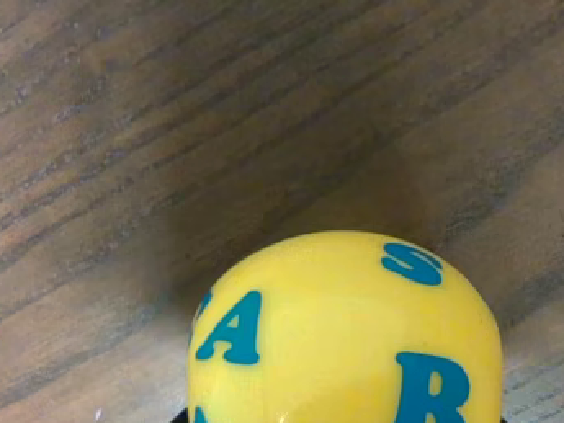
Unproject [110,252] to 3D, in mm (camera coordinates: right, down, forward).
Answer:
(-39, 10, 127)

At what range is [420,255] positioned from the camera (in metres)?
0.088

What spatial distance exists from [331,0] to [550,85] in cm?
5.1

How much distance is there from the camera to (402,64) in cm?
11.5

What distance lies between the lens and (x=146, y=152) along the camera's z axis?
0.124 meters

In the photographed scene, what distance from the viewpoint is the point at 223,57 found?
0.393 ft

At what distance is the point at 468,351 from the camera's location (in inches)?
3.00

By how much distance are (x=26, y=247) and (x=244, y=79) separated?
64mm

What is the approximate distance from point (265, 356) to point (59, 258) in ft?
0.241

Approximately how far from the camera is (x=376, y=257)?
0.083 m

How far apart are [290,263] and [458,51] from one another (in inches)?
2.51

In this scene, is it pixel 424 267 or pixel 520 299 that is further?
pixel 520 299

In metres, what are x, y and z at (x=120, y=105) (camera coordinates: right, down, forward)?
(-0.035, -0.023, 0.124)

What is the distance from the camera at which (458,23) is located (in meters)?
0.113

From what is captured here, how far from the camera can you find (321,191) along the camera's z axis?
0.119 m

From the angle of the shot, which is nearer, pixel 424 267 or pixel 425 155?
pixel 424 267

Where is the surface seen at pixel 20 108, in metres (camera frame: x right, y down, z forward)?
(-0.058, -0.023, 0.126)

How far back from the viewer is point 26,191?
12.8cm

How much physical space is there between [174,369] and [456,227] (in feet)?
0.242
